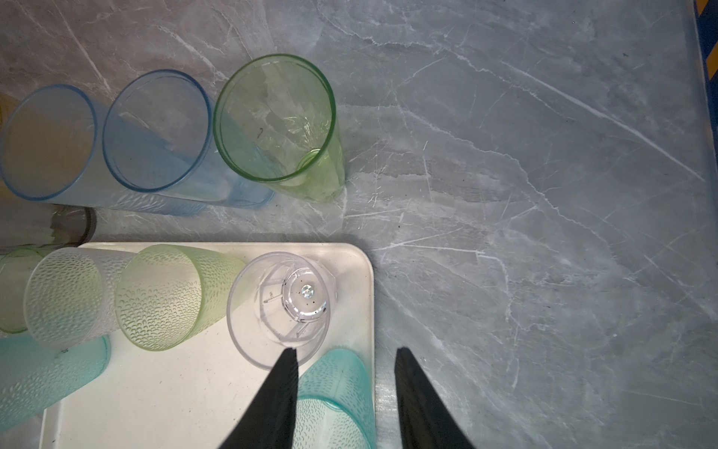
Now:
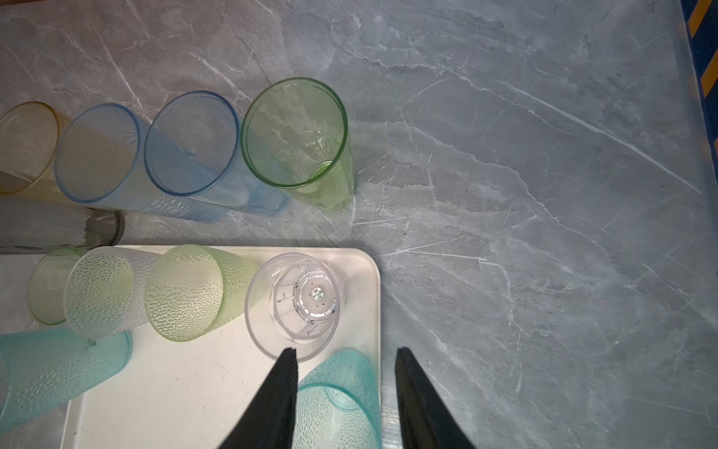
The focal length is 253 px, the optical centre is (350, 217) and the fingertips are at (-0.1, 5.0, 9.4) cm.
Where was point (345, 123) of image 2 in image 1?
[333, 106]
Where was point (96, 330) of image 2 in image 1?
[63, 339]
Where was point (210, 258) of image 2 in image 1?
[188, 258]
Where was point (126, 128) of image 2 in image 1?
[84, 113]
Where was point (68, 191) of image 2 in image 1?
[16, 186]
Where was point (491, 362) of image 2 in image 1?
[488, 358]
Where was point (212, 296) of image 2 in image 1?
[194, 297]
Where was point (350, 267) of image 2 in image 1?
[341, 262]
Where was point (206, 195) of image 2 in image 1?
[179, 190]
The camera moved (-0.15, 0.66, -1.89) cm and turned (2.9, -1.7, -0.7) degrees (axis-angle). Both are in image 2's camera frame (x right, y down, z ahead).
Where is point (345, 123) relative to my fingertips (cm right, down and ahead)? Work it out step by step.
Match in image 1: (333, 106)
Lens distortion: small
Without the rotation = (333, 106) rotated by (-2.9, 1.7, 0.7) degrees = (342, 121)
Shift in x = 342 − 345 = -3 px, too small to triangulate
Depth by eye ≈ 18.0 cm
Right of the camera ≈ -0.4 cm
Down from the camera ≈ -6.2 cm
From the fingertips = (right, down, depth) − fingertips = (-0.4, -6.2, 18.0) − (-0.1, 5.0, 9.4) = (-0.3, -11.2, 8.6) cm
Would the fingertips close on that exact spot? no
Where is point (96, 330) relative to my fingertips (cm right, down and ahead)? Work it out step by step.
Match in image 1: (63, 339)
Lens distortion: small
Without the rotation = (63, 339) rotated by (-2.9, 1.7, 0.7) degrees = (71, 347)
Shift in x = 71 − 96 = -25 px
Pixels from centre = 71 − 350 = -279 px
Depth = (focal length × move right − pixels from centre × move ahead) / shift = (253 × (-0.15) − (-279) × (-1.89)) / (-25) = (-37.95 − 527.31) / (-25) = -565.26 / (-25) = 22.6 cm
Right of the camera ≈ -22.8 cm
Down from the camera ≈ 9.6 cm
From the fingertips = (right, down, depth) − fingertips = (-22.8, 9.6, 22.6) − (-0.1, 5.0, 9.4) = (-22.7, 4.6, 13.2) cm
Would the fingertips close on that exact spot? no
